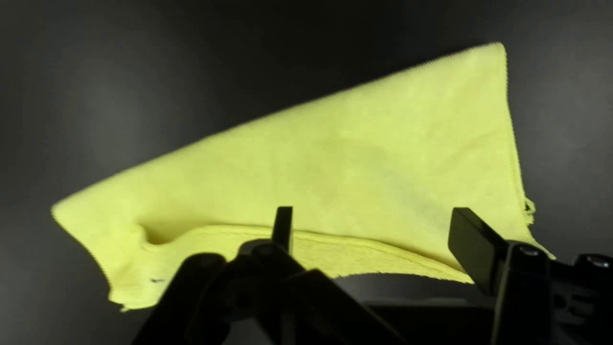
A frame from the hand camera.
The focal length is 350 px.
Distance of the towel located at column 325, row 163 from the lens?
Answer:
10.3 inches
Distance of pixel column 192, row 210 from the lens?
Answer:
11.2 inches
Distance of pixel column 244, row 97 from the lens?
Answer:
10.5 inches
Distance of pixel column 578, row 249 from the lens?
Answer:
10.7 inches
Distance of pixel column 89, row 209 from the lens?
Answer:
11.8 inches
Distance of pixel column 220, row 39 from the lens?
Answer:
10.1 inches
